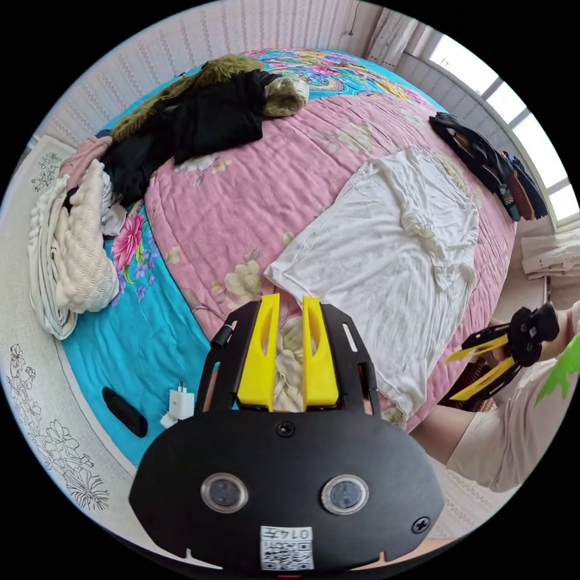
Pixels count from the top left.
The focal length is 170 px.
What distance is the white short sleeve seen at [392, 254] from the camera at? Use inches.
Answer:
10.6 in
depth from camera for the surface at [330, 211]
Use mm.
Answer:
266 mm
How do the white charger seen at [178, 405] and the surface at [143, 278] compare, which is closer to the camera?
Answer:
the white charger seen at [178, 405]
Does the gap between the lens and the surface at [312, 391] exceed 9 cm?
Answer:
no
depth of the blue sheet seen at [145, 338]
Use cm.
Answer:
24.3 cm
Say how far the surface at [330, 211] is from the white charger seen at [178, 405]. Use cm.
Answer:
42.9 cm
